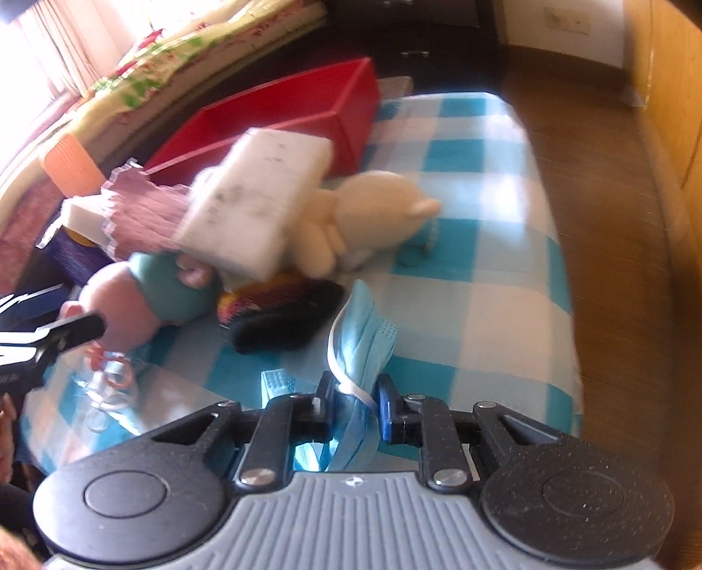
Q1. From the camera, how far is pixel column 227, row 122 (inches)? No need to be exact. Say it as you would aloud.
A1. Seventeen inches

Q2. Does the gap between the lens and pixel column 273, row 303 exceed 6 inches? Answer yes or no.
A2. Yes

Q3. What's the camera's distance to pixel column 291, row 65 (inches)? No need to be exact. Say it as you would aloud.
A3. Thirty-one inches

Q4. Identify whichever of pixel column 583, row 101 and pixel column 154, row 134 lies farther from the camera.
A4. Pixel column 583, row 101

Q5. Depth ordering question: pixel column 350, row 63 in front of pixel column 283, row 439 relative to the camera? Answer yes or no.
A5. No

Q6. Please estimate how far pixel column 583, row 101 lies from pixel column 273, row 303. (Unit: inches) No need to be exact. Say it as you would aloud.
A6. Forty-seven inches

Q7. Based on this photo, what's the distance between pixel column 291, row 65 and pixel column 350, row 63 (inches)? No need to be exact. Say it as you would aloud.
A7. Twenty-five inches

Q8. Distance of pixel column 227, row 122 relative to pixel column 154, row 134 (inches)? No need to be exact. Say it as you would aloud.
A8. Eleven inches

